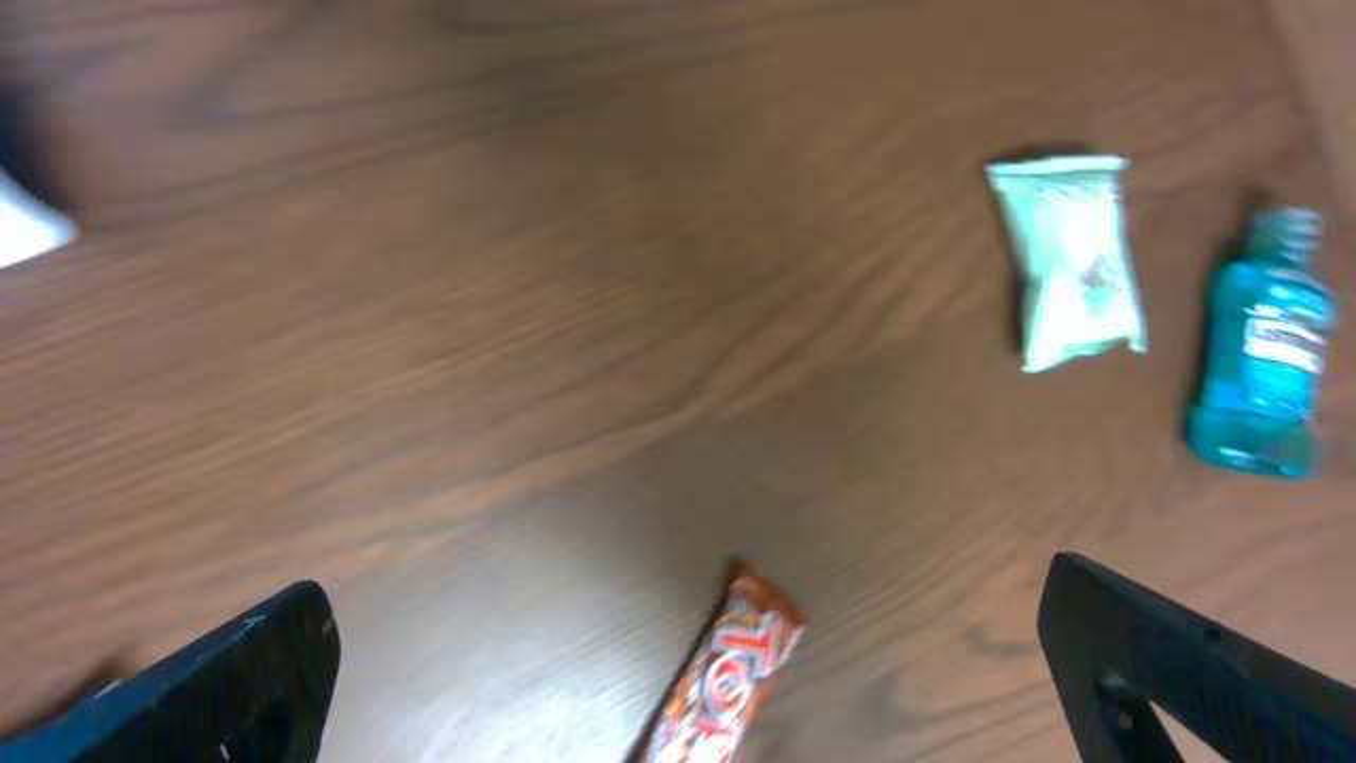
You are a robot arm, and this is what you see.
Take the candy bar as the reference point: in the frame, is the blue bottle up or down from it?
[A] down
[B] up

[B] up

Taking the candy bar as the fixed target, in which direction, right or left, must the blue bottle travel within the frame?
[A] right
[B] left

[B] left

